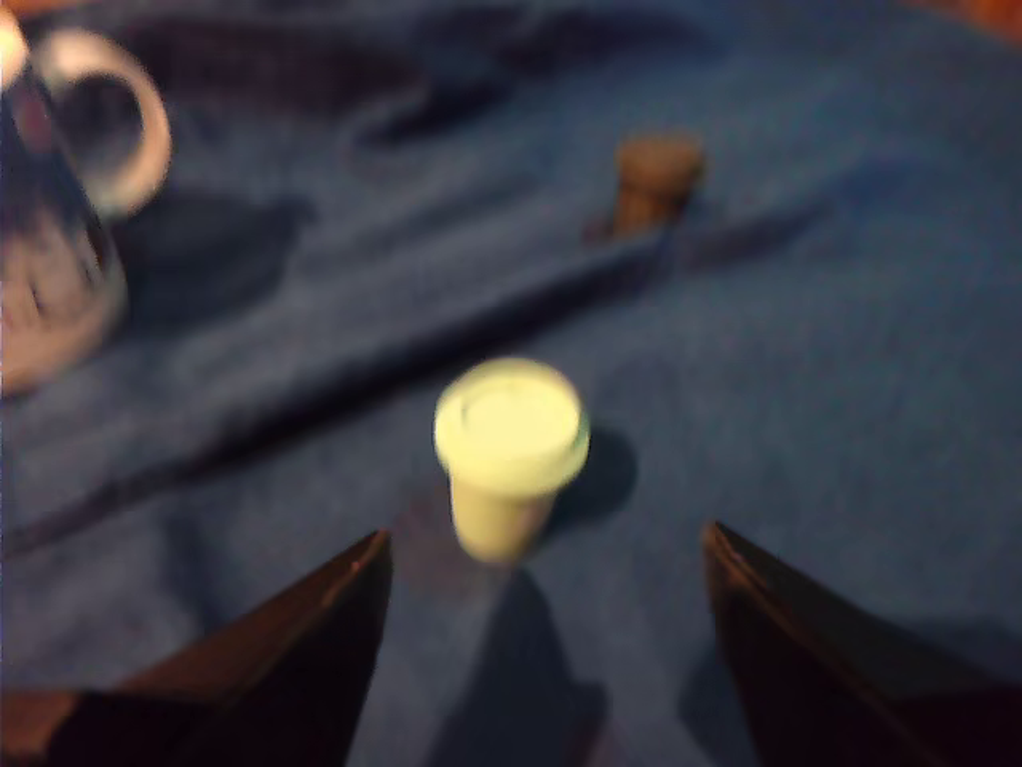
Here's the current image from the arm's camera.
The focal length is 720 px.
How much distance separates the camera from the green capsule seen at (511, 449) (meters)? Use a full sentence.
The distance from the camera to the green capsule seen at (511, 449) is 0.161 m.
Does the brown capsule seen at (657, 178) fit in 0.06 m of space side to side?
yes
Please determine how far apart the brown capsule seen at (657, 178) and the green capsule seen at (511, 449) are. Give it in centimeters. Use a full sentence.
As the crow flies, the brown capsule seen at (657, 178) to the green capsule seen at (511, 449) is 15.0 cm.
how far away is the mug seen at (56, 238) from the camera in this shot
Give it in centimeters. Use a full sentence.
From the viewpoint of this photo, the mug seen at (56, 238) is 20.2 cm away.
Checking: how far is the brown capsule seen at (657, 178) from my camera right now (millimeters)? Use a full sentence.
The brown capsule seen at (657, 178) lies at roughly 267 mm from the camera.
